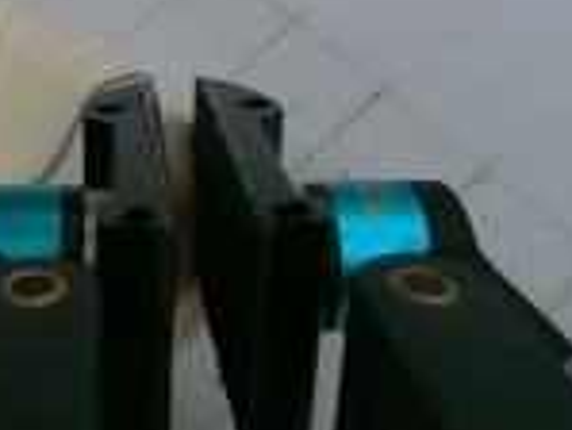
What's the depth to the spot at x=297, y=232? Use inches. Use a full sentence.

The spot at x=297, y=232 appears at a camera distance of 3.0 inches.

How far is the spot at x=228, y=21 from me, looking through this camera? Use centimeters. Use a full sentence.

The z-distance from the camera to the spot at x=228, y=21 is 14.5 centimeters.

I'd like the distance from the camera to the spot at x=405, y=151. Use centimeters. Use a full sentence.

The spot at x=405, y=151 has a depth from the camera of 13.6 centimeters.

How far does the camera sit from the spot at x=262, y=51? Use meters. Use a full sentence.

The spot at x=262, y=51 appears at a camera distance of 0.143 meters.

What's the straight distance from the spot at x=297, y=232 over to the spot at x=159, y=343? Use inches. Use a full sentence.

The direct distance between the spot at x=297, y=232 and the spot at x=159, y=343 works out to 0.6 inches.

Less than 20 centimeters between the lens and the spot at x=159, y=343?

Yes.

